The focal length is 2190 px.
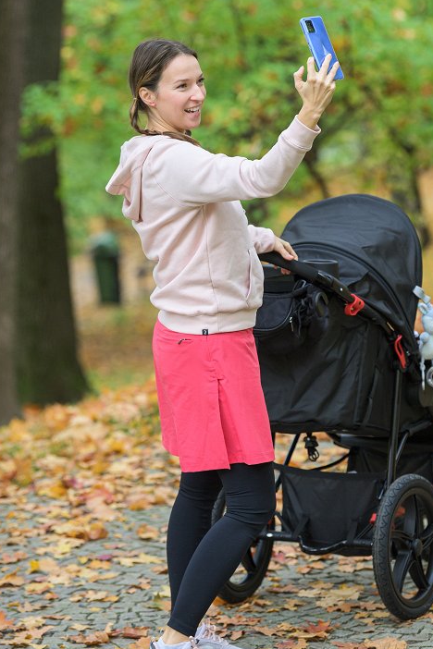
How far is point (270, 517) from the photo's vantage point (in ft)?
24.5

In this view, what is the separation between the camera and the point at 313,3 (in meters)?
19.3

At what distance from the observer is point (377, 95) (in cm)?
2068

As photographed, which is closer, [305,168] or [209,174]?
[209,174]

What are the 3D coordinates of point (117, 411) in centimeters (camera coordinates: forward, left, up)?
(1584, 71, -63)

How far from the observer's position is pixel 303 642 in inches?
312

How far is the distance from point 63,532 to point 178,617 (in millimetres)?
3762

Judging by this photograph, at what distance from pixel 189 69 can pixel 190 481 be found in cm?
139

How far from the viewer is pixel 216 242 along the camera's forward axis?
6860mm

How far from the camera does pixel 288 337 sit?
25.4ft

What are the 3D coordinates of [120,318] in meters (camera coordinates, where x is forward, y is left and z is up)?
(44.26, 1.93, 0.12)

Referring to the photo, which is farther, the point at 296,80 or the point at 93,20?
the point at 93,20

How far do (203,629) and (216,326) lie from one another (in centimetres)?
133

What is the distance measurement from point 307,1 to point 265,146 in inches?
63.1

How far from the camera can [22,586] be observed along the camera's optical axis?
9.57 metres

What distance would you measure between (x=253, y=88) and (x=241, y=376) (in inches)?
459

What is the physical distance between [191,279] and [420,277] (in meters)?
1.80

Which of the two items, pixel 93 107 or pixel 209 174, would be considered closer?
pixel 209 174

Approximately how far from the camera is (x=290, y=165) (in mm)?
6188

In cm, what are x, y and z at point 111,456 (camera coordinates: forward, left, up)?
(1357, 65, -81)

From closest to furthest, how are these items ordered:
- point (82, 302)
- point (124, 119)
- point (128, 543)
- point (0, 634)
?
point (0, 634), point (128, 543), point (124, 119), point (82, 302)

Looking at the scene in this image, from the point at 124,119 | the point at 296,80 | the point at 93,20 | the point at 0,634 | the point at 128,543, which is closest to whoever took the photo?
the point at 296,80

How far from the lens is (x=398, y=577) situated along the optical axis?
26.9 feet
